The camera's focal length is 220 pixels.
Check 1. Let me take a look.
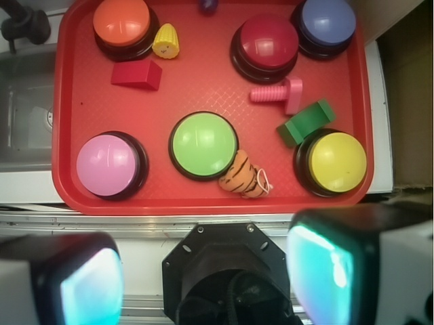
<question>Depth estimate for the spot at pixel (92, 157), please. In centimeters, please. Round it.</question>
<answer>Around 25 cm.</answer>
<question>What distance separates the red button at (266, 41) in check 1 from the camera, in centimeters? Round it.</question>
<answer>Around 26 cm.</answer>
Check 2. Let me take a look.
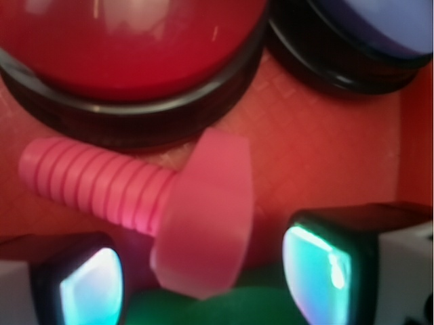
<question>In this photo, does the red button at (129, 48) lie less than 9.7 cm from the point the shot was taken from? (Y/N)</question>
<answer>Y.</answer>
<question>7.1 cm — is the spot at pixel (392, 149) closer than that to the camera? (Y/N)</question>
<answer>N.</answer>
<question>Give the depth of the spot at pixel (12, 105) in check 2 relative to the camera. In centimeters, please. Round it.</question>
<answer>Around 7 cm.</answer>
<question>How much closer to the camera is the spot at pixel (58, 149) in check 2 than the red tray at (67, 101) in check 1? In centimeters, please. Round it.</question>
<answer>23 cm.</answer>
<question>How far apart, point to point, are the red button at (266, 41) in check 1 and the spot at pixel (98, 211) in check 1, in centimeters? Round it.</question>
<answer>Around 30 cm.</answer>
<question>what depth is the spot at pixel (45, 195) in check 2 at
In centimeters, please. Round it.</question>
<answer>Around 6 cm.</answer>
